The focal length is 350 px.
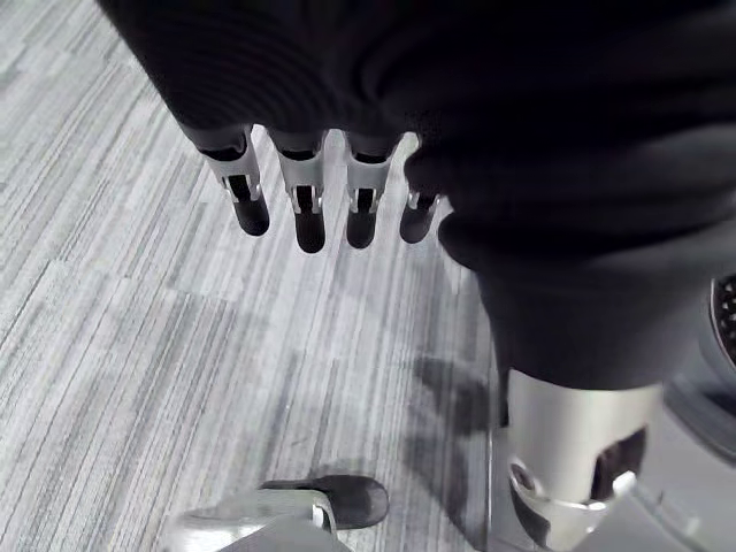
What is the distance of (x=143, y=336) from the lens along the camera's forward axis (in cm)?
53.4

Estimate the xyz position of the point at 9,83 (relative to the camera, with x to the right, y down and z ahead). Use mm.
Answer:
(-744, -412, 686)

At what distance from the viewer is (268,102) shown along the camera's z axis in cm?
6.4

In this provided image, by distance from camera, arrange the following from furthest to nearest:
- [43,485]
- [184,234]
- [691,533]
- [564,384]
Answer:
[184,234] > [43,485] > [691,533] > [564,384]

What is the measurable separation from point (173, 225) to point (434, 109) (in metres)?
0.669

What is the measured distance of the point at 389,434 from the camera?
52.2 cm

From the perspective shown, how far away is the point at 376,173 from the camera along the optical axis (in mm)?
118

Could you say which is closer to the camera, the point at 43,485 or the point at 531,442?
the point at 531,442

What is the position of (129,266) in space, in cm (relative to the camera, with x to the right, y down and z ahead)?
(-40.7, -3.4, 57.2)

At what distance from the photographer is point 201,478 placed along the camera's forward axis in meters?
0.476

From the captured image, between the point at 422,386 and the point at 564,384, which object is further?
the point at 422,386

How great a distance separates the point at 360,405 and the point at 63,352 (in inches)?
17.53

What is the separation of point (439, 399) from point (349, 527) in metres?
0.215

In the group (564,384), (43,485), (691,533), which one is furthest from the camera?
(43,485)

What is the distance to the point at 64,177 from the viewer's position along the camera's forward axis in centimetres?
62.0

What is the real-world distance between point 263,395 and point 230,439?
0.073 metres

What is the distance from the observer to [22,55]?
2.346 feet

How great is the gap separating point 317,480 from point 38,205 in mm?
655

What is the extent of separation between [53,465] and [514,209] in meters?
0.664

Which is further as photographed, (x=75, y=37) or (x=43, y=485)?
(x=75, y=37)

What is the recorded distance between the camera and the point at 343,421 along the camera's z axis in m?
0.521

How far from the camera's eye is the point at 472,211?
58mm

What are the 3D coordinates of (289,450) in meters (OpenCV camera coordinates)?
(-0.126, 0.234, 0.499)
